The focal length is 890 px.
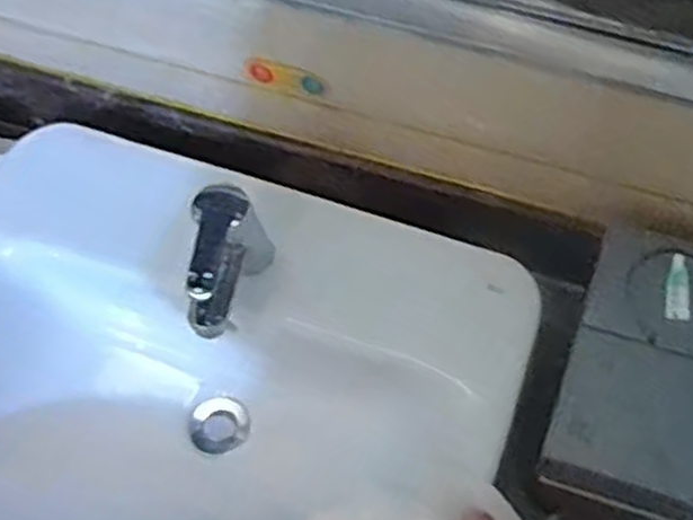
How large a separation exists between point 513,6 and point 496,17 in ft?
0.062

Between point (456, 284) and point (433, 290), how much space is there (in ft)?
0.078

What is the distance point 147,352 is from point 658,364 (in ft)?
1.600

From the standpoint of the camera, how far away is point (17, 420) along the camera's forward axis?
837 millimetres

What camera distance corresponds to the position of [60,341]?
873 millimetres

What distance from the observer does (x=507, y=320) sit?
0.787 m

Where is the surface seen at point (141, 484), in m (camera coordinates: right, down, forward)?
(-0.188, 0.209, 0.848)

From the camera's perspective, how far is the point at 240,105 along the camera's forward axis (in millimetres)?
879

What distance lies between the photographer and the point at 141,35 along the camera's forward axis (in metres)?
0.867

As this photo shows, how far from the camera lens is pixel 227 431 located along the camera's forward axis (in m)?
0.885

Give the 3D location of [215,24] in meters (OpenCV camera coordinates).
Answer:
(-0.110, -0.202, 0.794)

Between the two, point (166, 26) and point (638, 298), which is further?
point (166, 26)

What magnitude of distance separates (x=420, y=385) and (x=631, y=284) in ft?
0.701

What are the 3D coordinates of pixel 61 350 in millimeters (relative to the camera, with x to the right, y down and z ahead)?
(-265, 86, 871)

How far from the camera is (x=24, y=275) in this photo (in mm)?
876

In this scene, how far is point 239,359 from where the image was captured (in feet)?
2.943

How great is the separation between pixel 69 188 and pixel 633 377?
0.575 meters

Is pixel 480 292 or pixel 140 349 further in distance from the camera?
pixel 140 349

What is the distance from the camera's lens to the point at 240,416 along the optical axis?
0.892 meters

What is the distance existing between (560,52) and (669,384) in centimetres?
27.7
